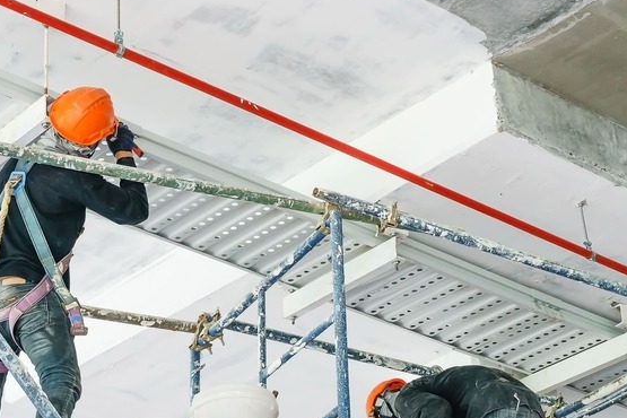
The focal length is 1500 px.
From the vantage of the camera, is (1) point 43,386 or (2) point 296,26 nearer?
(1) point 43,386

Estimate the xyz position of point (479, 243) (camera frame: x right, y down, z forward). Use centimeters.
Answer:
(77, 16, 707)

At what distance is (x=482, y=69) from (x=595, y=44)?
601 mm

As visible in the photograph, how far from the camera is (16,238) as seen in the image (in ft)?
21.0

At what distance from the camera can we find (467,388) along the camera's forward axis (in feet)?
25.3

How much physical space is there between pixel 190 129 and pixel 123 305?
1596 mm

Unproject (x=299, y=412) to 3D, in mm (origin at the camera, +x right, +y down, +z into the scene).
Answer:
(-100, 1484, 10968)

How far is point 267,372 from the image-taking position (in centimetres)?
760

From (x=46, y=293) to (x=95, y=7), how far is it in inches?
69.7

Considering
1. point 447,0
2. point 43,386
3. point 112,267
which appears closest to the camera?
point 43,386

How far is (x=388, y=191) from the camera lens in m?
8.31

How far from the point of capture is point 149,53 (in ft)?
25.3

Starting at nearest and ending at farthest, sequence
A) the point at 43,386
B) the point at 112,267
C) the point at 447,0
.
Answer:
the point at 43,386 → the point at 447,0 → the point at 112,267

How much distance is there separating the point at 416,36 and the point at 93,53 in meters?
1.65

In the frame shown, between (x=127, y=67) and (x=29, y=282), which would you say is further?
(x=127, y=67)

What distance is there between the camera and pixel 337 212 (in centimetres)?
681

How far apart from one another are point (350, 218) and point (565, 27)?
63.1 inches

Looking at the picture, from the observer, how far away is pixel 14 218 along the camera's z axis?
645 centimetres

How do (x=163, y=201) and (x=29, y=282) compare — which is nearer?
(x=29, y=282)

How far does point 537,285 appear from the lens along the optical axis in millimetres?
9183

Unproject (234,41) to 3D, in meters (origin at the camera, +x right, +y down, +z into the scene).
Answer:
(-0.40, -0.86, 7.67)

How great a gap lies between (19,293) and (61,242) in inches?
12.9

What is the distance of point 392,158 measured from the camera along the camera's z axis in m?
8.20
